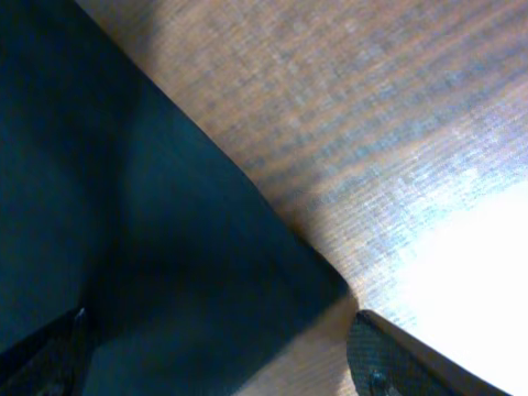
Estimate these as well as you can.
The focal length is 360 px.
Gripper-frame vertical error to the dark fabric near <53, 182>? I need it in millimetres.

31 millimetres up

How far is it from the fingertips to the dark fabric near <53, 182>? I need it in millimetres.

roughly 64 millimetres

